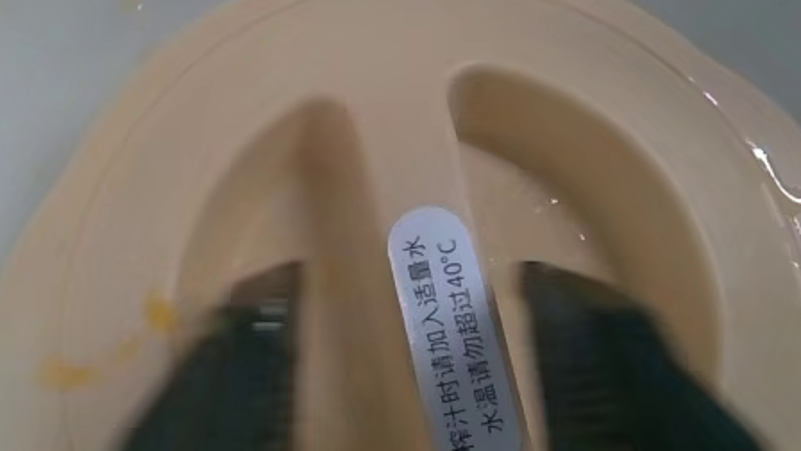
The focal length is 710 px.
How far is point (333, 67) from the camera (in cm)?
11.2
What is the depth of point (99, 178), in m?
0.11
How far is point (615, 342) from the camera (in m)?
0.09
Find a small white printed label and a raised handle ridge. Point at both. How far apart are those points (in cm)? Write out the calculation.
Small white printed label: at (455, 344), depth ≈ 9.6 cm
Raised handle ridge: at (388, 158), depth ≈ 10.7 cm
Difference across the image ≈ 2.8 cm
Depth difference = 10.7 - 9.6 = 1.1 cm
Distance = √(difference across the image² + depth difference²) = √(2.8² + 1.1²) = 3.0 cm
